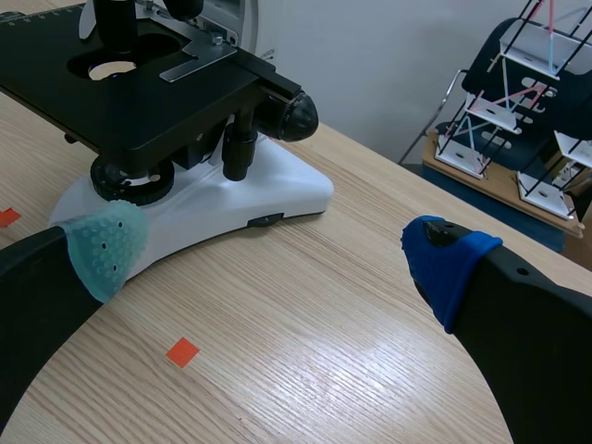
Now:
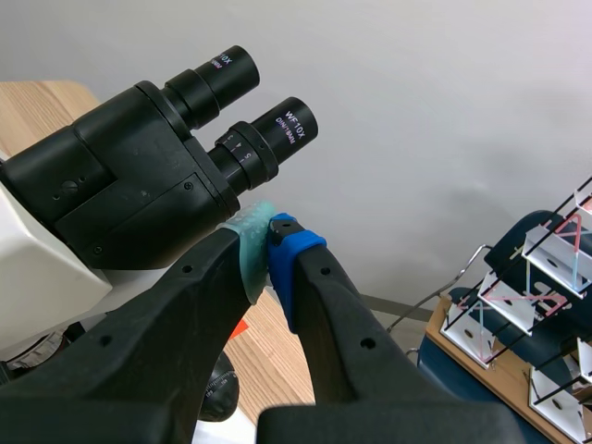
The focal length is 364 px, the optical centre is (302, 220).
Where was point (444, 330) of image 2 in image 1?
[438, 155]
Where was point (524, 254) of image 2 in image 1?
[503, 53]
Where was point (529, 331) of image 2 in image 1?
[514, 129]
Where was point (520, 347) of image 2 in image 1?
[503, 158]
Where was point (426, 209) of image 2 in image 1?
[398, 53]
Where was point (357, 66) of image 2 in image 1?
out of view
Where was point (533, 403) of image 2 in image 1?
[524, 196]
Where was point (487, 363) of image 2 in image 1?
[480, 173]
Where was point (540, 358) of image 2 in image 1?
[522, 164]
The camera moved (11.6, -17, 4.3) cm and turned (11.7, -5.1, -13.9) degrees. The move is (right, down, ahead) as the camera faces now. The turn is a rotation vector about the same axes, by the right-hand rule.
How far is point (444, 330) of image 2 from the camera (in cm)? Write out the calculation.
Match in image 1: (438, 155)
Lens distortion: small
Without the rotation = (438, 155) rotated by (-11.7, 5.1, 13.9) degrees = (478, 268)
Disparity in y = 268 - 330 = -62 px
Pixels from centre = 268 - 220 = 48 px
Depth = (focal length * move down - pixels from centre * move ahead) / disparity = (364 * (-17) - 48 * 4.3) / (-62) = (-6188 - 206.4) / (-62) = -6394.4 / (-62) = 103.1 cm
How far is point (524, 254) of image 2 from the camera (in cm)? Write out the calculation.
Match in image 1: (503, 53)
Lens distortion: small
Without the rotation = (503, 53) rotated by (-11.7, 5.1, 13.9) degrees = (560, 184)
Disparity in y = 184 - 254 = -70 px
Pixels from centre = 184 - 220 = -36 px
Depth = (focal length * move down - pixels from centre * move ahead) / disparity = (364 * (-17) - (-36) * 4.3) / (-70) = (-6188 - (-154.8)) / (-70) = -6033.2 / (-70) = 86.2 cm
